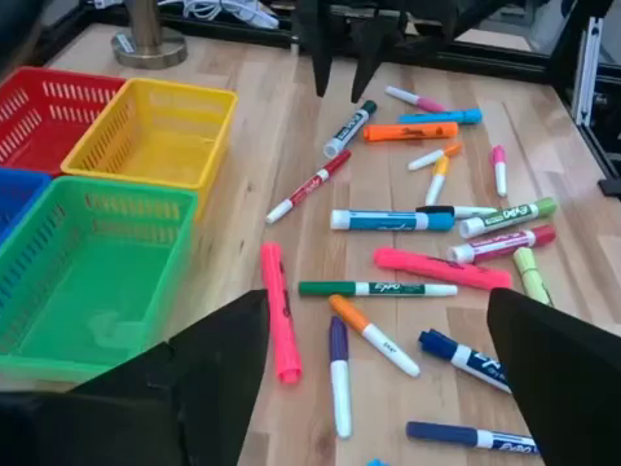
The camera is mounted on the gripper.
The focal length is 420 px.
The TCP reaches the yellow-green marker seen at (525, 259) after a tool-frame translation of 0.155 m right, 0.096 m down and 0.259 m forward.
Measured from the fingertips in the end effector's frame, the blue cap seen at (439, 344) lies 0.060 m right, 0.130 m down and 0.174 m forward.
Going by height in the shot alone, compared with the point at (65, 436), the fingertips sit higher.
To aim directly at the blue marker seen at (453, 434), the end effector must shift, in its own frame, down.
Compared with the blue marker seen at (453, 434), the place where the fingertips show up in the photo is higher.
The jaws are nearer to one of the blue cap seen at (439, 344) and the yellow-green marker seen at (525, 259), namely the blue cap.
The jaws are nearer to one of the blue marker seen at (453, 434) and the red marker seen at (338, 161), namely the blue marker.
